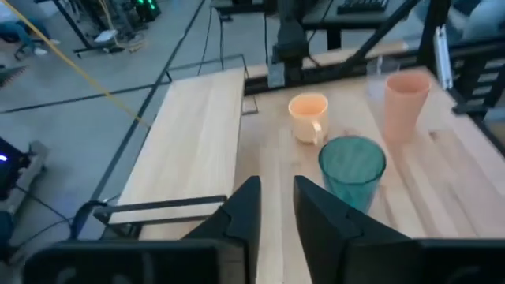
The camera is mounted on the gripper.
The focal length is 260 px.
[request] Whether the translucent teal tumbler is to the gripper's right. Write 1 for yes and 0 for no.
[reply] 1
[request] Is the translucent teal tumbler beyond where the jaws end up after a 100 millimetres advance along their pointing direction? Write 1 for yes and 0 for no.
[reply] 1
